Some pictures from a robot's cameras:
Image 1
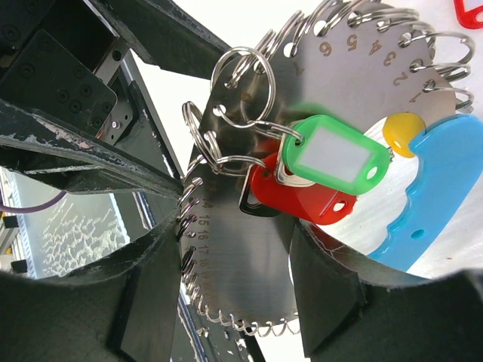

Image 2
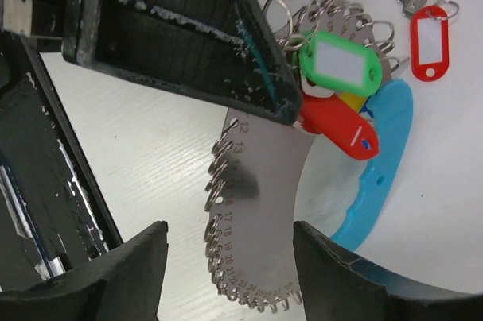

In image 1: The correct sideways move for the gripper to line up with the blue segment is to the right.
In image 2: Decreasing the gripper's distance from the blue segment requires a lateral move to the right.
